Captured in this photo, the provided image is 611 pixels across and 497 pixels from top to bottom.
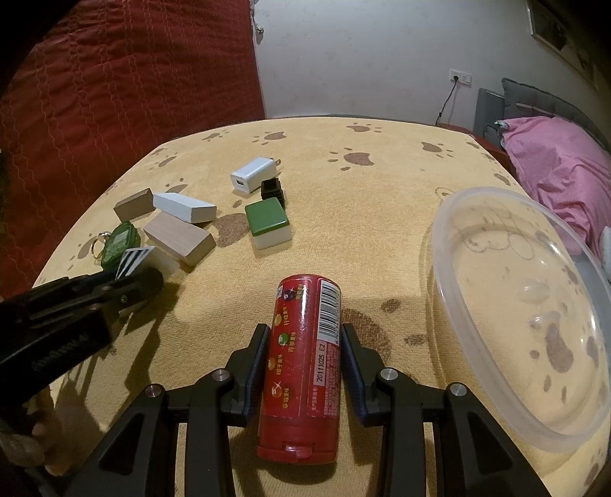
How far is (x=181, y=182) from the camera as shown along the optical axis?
282 mm

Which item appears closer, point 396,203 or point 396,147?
point 396,203

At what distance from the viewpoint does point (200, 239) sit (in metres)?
0.173

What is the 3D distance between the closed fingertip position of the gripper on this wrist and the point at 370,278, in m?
0.056

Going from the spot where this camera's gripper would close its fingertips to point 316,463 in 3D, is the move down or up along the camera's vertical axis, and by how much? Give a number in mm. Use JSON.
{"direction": "down", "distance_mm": 38}

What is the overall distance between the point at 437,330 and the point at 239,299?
12.7cm

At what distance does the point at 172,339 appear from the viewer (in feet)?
0.438

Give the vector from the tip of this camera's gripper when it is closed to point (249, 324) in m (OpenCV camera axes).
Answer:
(-0.036, -0.003, 0.009)

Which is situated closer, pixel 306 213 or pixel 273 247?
pixel 273 247

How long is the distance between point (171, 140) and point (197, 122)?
241mm

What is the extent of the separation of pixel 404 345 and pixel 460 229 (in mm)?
128

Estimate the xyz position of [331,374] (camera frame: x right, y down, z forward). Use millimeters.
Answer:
(10, 44, 92)

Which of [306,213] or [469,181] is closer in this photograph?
[306,213]

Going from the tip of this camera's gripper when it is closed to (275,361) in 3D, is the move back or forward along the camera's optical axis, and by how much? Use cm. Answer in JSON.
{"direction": "back", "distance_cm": 3.6}

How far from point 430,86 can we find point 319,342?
178.2 cm

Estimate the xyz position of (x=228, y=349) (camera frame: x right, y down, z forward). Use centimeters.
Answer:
(-4.6, 4.7, 12.8)

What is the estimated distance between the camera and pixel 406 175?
23.8 cm

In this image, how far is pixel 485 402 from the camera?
8.9 centimetres

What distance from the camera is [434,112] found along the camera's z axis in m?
1.188

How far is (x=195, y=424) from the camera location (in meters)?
0.052

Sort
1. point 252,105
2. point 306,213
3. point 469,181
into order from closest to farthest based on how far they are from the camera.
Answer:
point 306,213 → point 469,181 → point 252,105

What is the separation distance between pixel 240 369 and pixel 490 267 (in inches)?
7.45

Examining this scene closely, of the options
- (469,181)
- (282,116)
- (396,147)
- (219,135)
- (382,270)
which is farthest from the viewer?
(282,116)

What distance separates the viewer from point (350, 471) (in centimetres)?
8.0

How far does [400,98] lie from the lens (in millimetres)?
1185

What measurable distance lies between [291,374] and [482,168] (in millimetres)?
374

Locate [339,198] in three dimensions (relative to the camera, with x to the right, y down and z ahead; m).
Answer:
(0.031, -0.067, 0.214)
